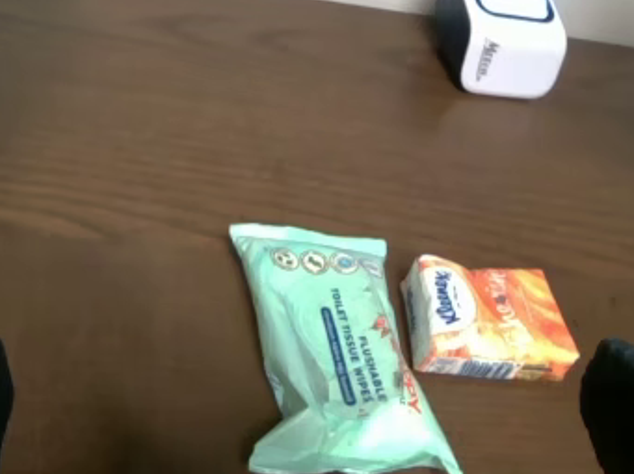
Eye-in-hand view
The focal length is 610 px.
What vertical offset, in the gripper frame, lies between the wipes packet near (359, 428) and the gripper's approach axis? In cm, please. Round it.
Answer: Down by 12 cm
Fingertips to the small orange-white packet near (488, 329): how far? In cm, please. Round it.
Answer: ~21 cm
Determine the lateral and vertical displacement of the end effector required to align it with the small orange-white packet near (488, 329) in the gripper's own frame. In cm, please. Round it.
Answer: Right by 9 cm; down by 12 cm
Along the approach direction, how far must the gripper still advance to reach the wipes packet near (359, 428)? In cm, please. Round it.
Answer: ~9 cm
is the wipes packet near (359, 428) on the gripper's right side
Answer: Yes
